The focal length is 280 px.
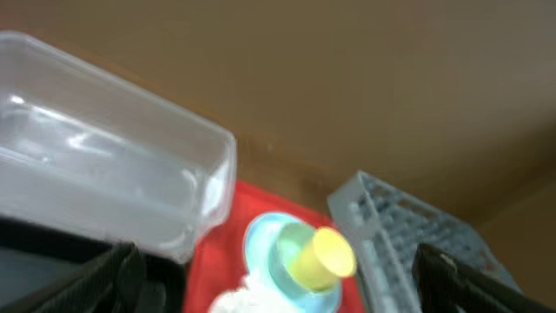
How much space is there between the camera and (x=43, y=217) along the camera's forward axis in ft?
1.04

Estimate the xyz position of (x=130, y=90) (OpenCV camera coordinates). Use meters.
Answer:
(-0.211, -0.095, 0.400)

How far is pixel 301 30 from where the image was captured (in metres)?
0.57

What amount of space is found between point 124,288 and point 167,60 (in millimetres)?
586

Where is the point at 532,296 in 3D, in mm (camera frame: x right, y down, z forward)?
(621, 341, 685)

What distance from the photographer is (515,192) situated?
0.84 metres

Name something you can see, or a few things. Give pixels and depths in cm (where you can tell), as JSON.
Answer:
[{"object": "rack", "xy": [408, 235], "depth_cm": 68.7}, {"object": "clear tub", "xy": [103, 174]}, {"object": "yellow cup", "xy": [326, 256], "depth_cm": 39.8}]

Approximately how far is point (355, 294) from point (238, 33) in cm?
54.1

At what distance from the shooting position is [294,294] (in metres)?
0.40

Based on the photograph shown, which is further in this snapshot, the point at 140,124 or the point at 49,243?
the point at 140,124

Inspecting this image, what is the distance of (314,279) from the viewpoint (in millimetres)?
397

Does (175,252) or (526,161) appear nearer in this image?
(175,252)

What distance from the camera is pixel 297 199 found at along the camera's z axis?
0.62 m

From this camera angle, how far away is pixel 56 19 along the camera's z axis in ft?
1.72

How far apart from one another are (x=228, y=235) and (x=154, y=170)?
15.7 cm

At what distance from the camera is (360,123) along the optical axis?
70.7cm

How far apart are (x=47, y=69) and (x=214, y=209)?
0.30 metres

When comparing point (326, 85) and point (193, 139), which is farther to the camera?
point (326, 85)
